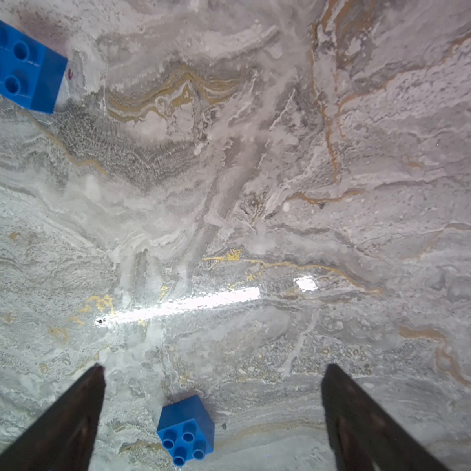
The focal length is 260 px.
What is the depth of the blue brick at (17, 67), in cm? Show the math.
True size ≈ 3.2 cm
Edges: (2, 95), (34, 39)
Apparent size = sqrt((34 - 2)^2 + (95 - 39)^2) = 64 px
Depth = focal length * true size / apparent size = 260 * 3.2 / 64 = 13.0 cm
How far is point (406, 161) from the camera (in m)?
0.155
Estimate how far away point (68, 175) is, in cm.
17.0
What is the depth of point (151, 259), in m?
0.181
